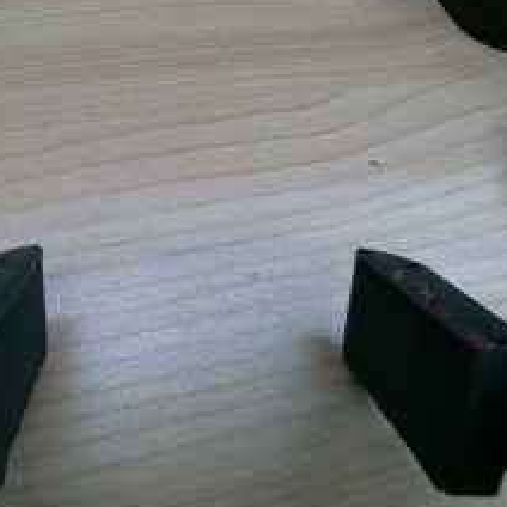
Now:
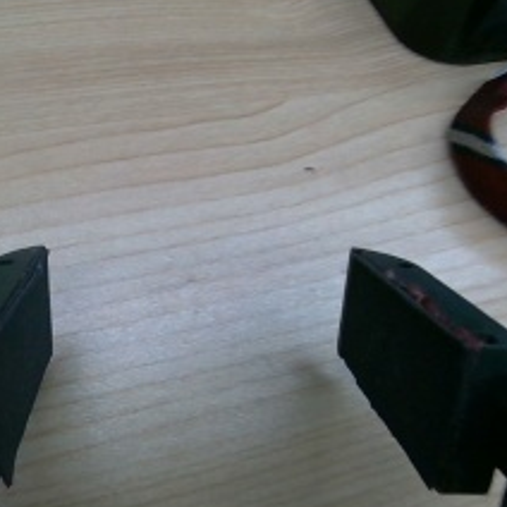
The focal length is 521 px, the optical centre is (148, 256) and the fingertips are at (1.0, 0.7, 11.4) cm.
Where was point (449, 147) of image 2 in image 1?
out of view
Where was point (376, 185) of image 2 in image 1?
[446, 180]
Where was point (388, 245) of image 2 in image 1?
[463, 242]
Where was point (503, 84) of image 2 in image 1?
out of view
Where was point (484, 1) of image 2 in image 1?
out of view
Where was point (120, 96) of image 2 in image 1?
[173, 87]
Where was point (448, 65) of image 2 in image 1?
out of view
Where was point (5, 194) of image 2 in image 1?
[58, 188]
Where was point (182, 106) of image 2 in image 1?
[238, 97]
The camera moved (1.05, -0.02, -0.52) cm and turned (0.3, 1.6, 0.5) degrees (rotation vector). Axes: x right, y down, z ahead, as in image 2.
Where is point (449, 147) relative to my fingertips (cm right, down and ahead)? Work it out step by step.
In image 1: out of view, so can't triangulate
Depth ~ 14.4 cm
Right of the camera = (x - centre x) * depth / focal length = (449 - 148) * 14.4 / 521 = 8.3 cm
Down from the camera = (y - centre y) * depth / focal length = (147 - 256) * 14.4 / 521 = -3.0 cm
Offset = (right, down, depth) - fingertips = (8.3, -3.0, 14.4) - (1.0, 0.7, 11.4) = (7.3, -3.7, 3.0) cm
Would closing now pinch that exact spot? no
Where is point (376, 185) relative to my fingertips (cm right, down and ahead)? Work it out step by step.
In image 1: (446, 180)
Lens distortion: small
With the camera's turn undone = (446, 180) rotated by (-0.3, -1.6, -0.5) degrees = (426, 181)
Disparity in x = 426 - 376 = 50 px
Pixels from centre = 426 - 148 = 278 px
Depth = (focal length * move right - pixels from centre * move ahead) / disparity = (521 * 1.05 - 278 * (-0.52)) / 50 = (547.05 - (-144.56)) / 50 = 691.61 / 50 = 13.8 cm
Right of the camera = (x - centre x) * depth / focal length = (376 - 148) * 13.8 / 521 = 6.0 cm
Down from the camera = (y - centre y) * depth / focal length = (185 - 256) * 13.8 / 521 = -1.9 cm
Offset = (right, down, depth) - fingertips = (6.0, -1.9, 13.8) - (1.0, 0.7, 11.4) = (5.0, -2.6, 2.4) cm
Would closing now pinch that exact spot? no
